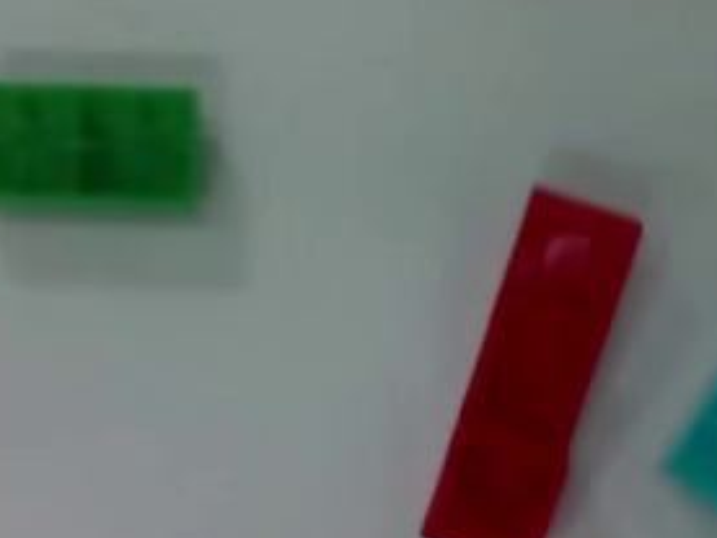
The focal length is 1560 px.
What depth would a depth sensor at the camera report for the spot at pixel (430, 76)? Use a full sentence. The depth of the spot at pixel (430, 76) is 22.5cm.
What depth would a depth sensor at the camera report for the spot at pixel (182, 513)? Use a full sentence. The depth of the spot at pixel (182, 513) is 21.8cm.
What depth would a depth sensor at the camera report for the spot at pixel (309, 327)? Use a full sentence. The depth of the spot at pixel (309, 327) is 22.1cm.
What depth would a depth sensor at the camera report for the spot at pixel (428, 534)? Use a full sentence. The depth of the spot at pixel (428, 534) is 20.8cm.
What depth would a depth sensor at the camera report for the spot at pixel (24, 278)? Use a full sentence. The depth of the spot at pixel (24, 278) is 22.3cm.
